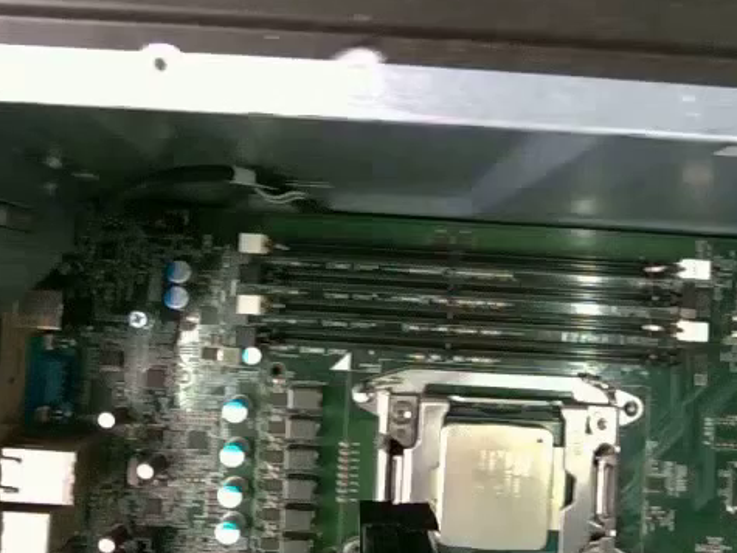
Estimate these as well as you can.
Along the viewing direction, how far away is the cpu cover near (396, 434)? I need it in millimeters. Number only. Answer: 211
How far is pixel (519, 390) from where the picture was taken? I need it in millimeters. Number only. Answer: 219
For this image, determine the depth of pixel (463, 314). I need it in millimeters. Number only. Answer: 220
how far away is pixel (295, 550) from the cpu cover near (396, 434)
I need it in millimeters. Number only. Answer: 55
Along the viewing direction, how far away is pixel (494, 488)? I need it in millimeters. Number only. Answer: 209
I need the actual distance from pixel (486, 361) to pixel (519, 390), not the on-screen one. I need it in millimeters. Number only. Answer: 15
